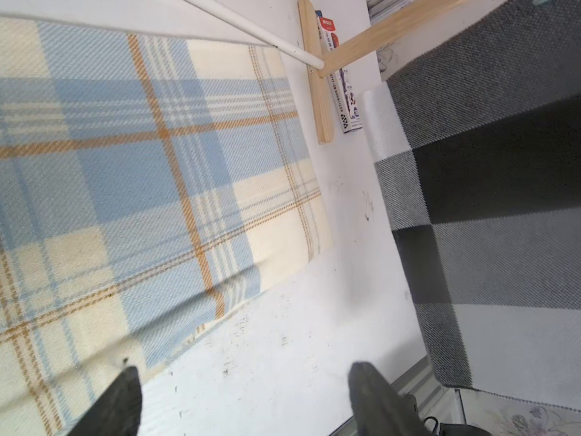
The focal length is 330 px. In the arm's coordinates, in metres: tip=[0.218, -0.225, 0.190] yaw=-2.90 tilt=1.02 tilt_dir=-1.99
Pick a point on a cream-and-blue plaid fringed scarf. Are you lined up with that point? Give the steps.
Cream-and-blue plaid fringed scarf: at (51, 188)
Spot straight below the gripper: (64, 329)
Error right in the picture ≈ -0.020 m
Error up in the picture ≈ 0.081 m
Picture right, in the arm's axes = (cos(yaw), sin(yaw)) = (cos(-2.90), sin(-2.90)) = (-0.971, -0.239)
Picture up, in the arm's axes = (-sin(yaw), cos(yaw)) = (0.239, -0.971)
Move = error right × picture right + error up × picture up = -0.020 × (-0.971, -0.239) + 0.081 × (0.239, -0.971) = (0.039, -0.074) m
Target = tip + move = (0.218, -0.225) + (0.039, -0.074) = (0.257, -0.299) m
Length of the move = √(0.039² + (-0.074)²) = 0.084 m
Lined up (within 0.02 m)? 0.084 ≥ 0.02, so no
